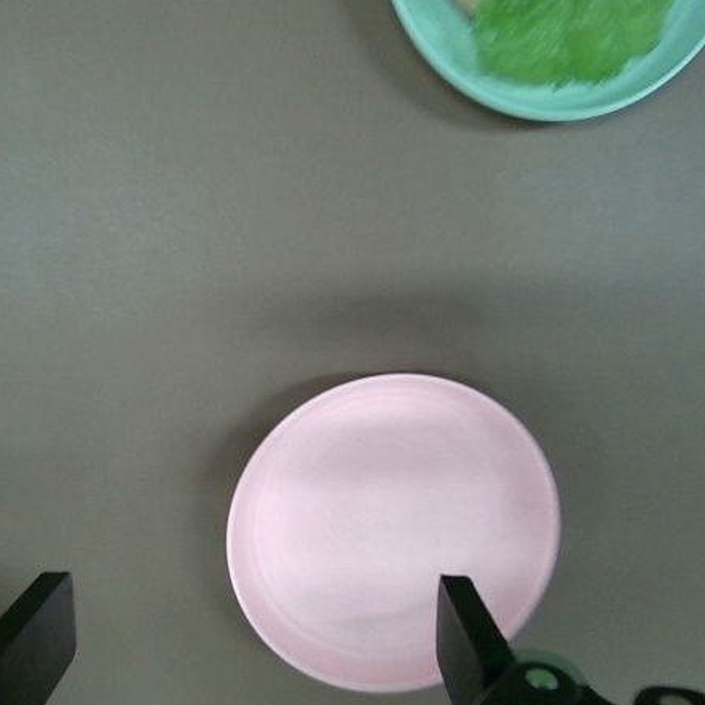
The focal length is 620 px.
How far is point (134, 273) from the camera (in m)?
0.351
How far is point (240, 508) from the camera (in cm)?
36.5
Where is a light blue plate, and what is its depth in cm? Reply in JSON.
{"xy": [439, 29], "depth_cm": 32.5}
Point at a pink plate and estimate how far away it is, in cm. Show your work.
Location: (401, 482)
Edges: (251, 620), (531, 440)
Size in the image = √((531 − 251)² + (620 − 440)²) = 333 px
Physical size ≈ 20.1 cm
Distance = focal length × physical size ÷ size in the image = 620 × 20.1 ÷ 333 = 37.4 cm
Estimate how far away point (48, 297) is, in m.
0.350
